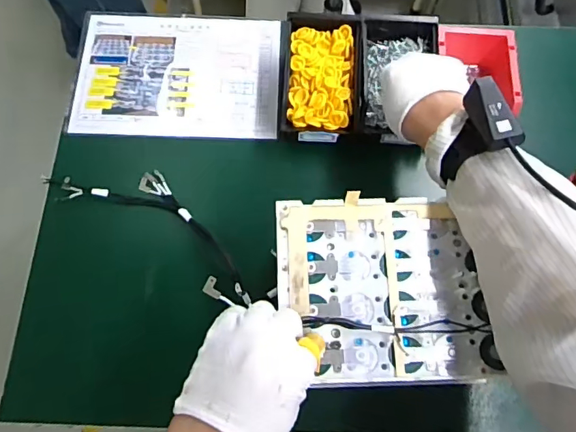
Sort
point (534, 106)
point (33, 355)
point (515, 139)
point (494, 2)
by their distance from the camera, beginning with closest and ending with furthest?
point (515, 139)
point (33, 355)
point (534, 106)
point (494, 2)

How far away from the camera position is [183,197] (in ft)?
2.194

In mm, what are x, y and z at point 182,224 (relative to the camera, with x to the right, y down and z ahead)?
(-138, 11, 638)

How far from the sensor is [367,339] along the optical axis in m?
0.462

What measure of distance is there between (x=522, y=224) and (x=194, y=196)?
0.423 metres

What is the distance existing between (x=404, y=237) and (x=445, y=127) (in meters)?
0.115

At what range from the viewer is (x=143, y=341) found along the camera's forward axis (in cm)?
59.9

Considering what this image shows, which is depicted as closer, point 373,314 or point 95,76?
point 373,314

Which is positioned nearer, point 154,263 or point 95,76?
point 154,263

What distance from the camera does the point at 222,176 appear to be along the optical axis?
0.682 m

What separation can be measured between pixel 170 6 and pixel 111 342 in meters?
1.500

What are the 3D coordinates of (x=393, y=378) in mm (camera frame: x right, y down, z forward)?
(95, 147, 444)

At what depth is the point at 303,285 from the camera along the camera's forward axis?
0.473 m

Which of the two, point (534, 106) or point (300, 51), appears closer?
point (300, 51)

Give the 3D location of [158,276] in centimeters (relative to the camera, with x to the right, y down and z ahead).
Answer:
(-16.4, 7.6, 62.1)

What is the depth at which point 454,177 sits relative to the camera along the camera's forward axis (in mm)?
478

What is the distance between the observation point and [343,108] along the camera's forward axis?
2.170ft

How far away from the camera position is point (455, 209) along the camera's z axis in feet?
1.532

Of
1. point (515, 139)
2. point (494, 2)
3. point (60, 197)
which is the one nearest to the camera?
point (515, 139)

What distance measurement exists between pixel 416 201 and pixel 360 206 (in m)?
0.058

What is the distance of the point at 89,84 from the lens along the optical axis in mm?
718

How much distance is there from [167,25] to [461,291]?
23.36 inches

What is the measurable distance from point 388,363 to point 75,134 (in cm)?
51.8
